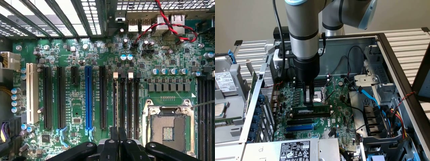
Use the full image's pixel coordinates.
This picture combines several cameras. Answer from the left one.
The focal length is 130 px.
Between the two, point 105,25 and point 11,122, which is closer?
point 105,25

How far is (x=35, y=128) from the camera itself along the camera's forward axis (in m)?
0.198

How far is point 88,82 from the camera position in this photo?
190 mm

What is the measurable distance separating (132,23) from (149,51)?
4.6cm

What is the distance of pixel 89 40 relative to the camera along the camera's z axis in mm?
197

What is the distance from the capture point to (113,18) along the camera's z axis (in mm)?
173

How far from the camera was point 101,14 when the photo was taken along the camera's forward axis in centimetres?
12.7

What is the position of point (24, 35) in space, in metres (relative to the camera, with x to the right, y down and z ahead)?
(-0.116, -0.065, 0.183)

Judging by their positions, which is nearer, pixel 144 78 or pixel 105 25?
pixel 105 25

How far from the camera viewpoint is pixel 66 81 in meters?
0.197

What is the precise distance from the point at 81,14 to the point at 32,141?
192 millimetres

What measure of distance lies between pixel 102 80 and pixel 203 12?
0.506 feet

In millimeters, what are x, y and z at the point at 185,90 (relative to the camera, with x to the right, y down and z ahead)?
(113, 12, 189)

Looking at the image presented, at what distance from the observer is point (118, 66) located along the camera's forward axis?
0.196 m

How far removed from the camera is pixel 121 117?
7.67 inches

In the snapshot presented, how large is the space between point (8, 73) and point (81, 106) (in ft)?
0.387
